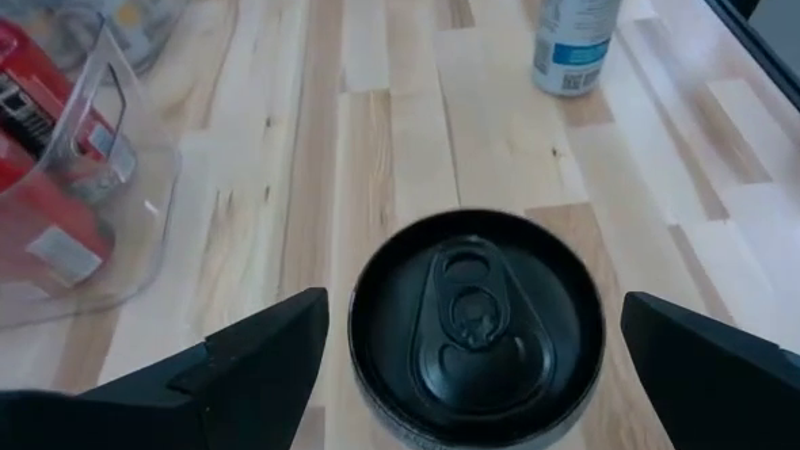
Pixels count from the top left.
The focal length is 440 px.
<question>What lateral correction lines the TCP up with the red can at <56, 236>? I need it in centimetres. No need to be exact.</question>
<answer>23 centimetres to the left.</answer>
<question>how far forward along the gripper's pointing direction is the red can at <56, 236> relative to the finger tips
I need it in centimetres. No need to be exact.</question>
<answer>13 centimetres.</answer>
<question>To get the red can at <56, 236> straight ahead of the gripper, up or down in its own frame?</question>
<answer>Down.</answer>
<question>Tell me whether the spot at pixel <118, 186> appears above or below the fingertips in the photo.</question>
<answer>Above.</answer>
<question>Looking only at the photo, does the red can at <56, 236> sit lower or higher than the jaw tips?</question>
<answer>Higher.</answer>
